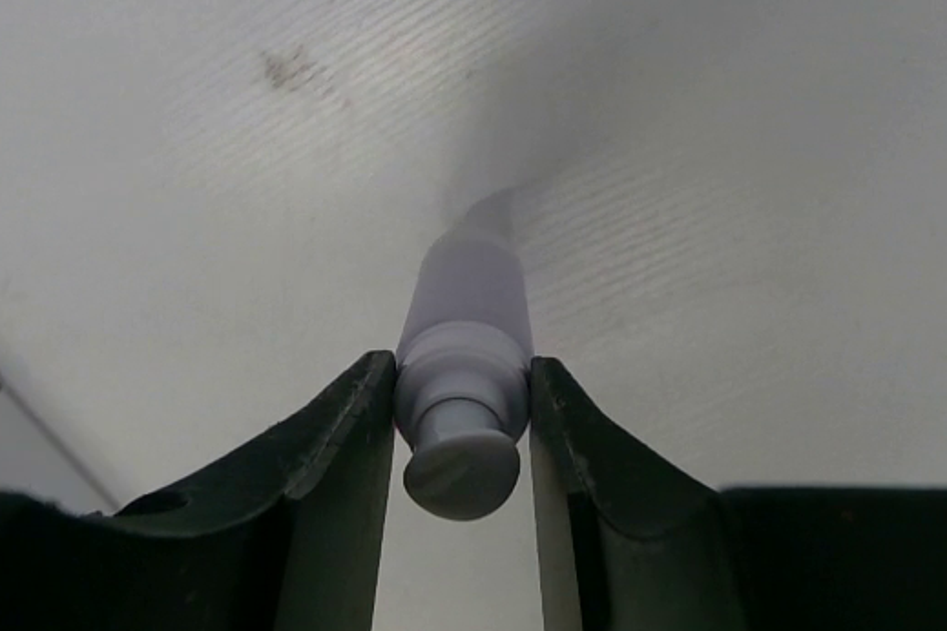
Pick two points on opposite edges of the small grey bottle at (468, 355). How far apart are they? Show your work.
True size ~ 2.6 cm
Endpoints: (396, 353), (531, 358)
Size in pixels = sqrt((531 - 396)**2 + (358 - 353)**2) = 135 px
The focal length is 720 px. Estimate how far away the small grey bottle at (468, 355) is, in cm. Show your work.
Depth = focal length * true size / size in pixels = 720 * 2.6 / 135 = 13.9 cm
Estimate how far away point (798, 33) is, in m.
0.20
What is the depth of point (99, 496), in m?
0.27
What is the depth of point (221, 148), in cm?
22.6
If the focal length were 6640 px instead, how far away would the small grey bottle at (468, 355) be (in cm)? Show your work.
Depth = focal length * true size / size in pixels = 6640 * 2.6 / 135 = 127.9 cm
